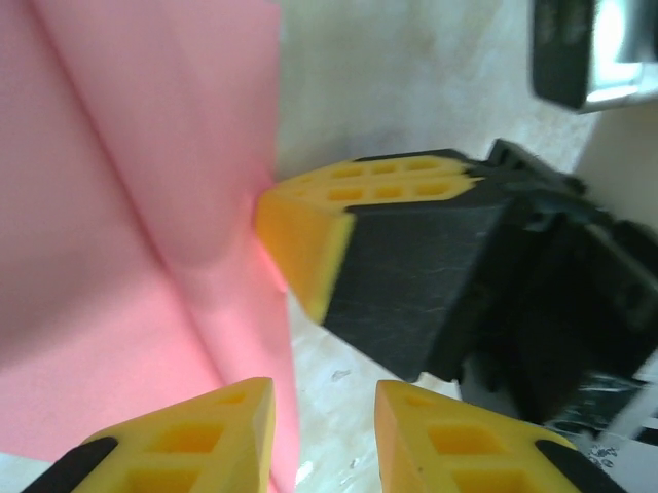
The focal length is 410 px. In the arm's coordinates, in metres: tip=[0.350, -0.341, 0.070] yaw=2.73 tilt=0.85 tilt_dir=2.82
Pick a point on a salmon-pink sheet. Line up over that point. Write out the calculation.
Salmon-pink sheet: at (142, 298)
Spot straight below the gripper: (210, 323)
Offset right in the picture ≈ -0.017 m
Offset up in the picture ≈ 0.013 m
Picture right, in the arm's axes = (cos(yaw), sin(yaw)) = (cos(2.73), sin(2.73)) = (-0.916, 0.400)
Picture up, in the arm's axes = (-sin(yaw), cos(yaw)) = (-0.400, -0.916)
Move = offset right × picture right + offset up × picture up = -0.017 × (-0.916, 0.400) + 0.013 × (-0.400, -0.916) = (0.010, -0.019) m
Goal = tip + move = (0.350, -0.341) + (0.010, -0.019) = (0.360, -0.360) m
Distance to move = √(0.010² + (-0.019)²) = 0.021 m
Lined up to begin with (within 0.02 m)? 0.021 ≥ 0.02, so no
